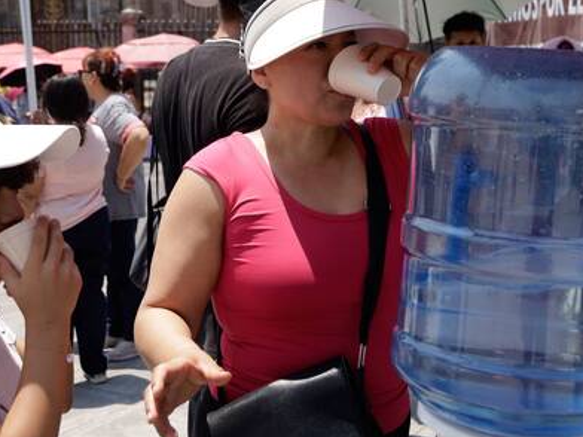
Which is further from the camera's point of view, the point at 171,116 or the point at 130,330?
the point at 130,330

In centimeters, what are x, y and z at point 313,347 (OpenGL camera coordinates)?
(4, -27, -204)

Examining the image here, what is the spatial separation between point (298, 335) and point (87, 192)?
3.86 metres

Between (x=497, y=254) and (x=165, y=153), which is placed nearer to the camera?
(x=497, y=254)

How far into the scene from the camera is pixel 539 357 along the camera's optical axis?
1.65 meters

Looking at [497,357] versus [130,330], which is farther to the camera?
[130,330]

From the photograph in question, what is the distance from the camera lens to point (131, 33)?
2905 cm

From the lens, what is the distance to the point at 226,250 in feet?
6.72

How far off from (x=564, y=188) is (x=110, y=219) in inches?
203

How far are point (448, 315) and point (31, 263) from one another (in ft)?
2.48

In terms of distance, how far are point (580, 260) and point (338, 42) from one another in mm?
693

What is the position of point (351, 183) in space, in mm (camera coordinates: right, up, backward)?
(130, 76, -2123)

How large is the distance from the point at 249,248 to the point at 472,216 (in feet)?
1.68

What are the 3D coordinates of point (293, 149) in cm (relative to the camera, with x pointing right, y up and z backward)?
(0, 15, -212)

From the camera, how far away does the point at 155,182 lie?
13.2 ft

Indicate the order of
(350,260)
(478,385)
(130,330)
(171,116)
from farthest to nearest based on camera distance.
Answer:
1. (130,330)
2. (171,116)
3. (350,260)
4. (478,385)

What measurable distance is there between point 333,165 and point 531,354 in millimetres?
675

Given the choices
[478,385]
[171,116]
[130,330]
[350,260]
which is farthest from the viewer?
[130,330]

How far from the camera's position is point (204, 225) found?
6.66 ft

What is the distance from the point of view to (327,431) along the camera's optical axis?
6.35 ft

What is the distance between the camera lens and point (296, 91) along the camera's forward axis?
204cm

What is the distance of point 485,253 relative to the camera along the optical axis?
1685 millimetres

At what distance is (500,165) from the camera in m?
1.67
